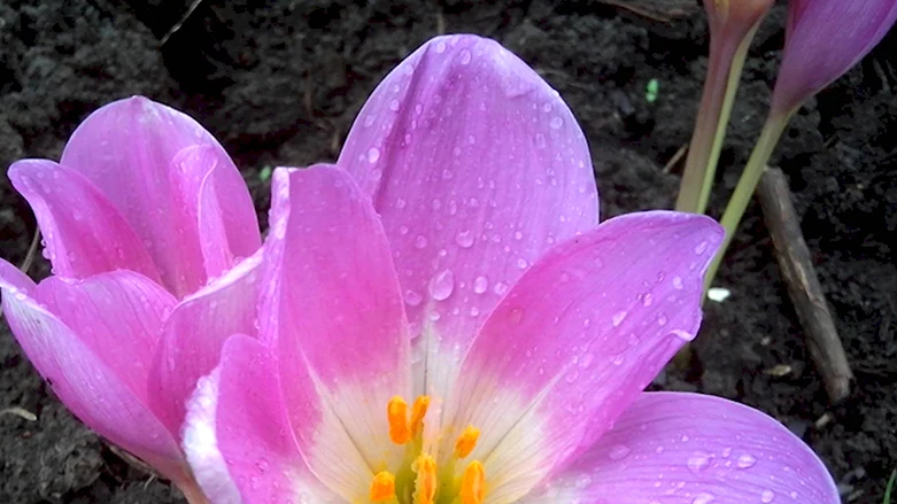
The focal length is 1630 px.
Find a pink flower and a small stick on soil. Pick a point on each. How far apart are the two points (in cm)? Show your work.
Pink flower: pixel (496, 389), depth ~ 26.6 cm
Small stick on soil: pixel (803, 284), depth ~ 36.0 cm
Gap across the image ~ 7.8 cm
Depth gap = 36.0 - 26.6 = 9.4 cm
Distance = sqrt(gap across the image**2 + depth gap**2) = sqrt(7.8**2 + 9.4**2) = 12.2 cm
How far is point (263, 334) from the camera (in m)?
0.229
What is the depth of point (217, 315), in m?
0.222
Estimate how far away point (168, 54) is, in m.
0.389
